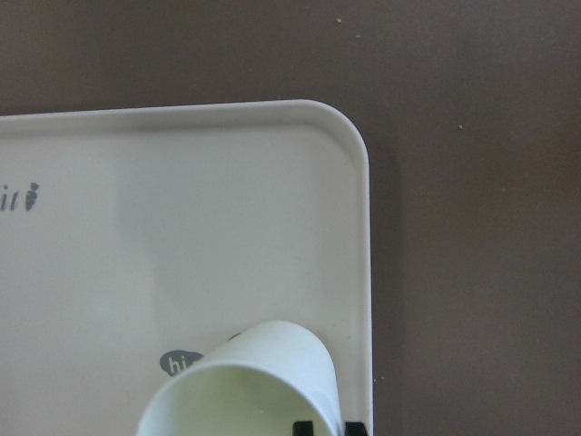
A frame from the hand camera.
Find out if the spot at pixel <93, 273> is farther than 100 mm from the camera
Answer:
Yes.
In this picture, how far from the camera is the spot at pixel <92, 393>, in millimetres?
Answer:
Its depth is about 246 mm.
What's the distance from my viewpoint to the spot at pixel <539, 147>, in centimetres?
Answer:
Roughly 20.6 cm from the viewpoint.
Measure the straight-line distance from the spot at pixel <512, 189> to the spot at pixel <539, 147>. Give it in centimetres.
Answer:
Just about 2.4 cm.
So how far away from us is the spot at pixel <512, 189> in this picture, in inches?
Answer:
Its depth is about 8.2 in.
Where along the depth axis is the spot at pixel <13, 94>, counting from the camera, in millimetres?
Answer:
Approximately 248 mm.
